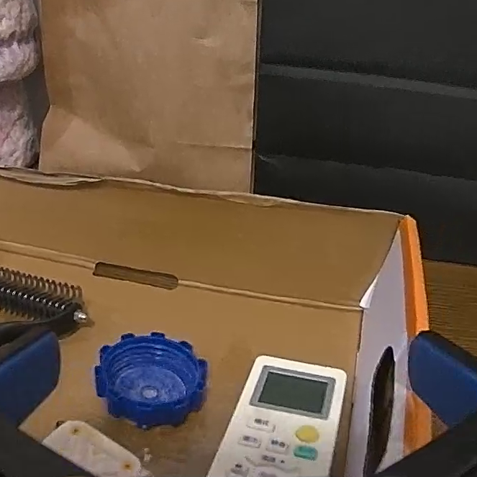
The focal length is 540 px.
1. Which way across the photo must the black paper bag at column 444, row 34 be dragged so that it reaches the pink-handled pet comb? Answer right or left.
left
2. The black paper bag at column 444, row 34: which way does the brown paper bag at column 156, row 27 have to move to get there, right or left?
right
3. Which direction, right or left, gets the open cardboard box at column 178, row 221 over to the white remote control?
right
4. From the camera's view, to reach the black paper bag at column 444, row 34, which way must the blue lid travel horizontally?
right
